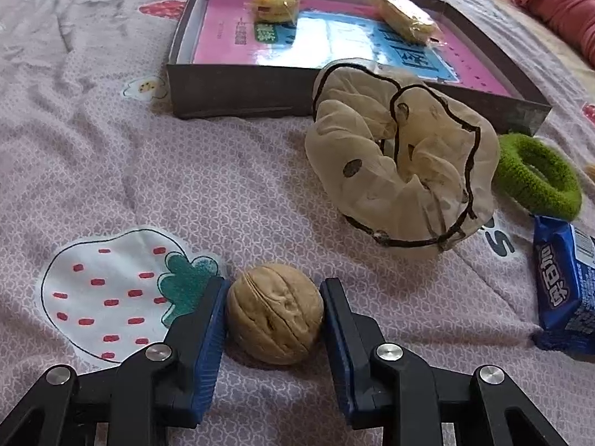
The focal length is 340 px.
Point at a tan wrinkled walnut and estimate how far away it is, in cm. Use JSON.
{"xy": [274, 314], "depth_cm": 10.0}
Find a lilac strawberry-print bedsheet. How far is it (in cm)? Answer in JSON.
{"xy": [34, 130], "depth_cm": 16.3}
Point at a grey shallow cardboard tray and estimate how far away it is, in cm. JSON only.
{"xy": [238, 92], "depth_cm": 19.1}
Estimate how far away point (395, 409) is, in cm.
5.9
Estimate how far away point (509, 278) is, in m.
0.135
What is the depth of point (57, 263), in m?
0.117
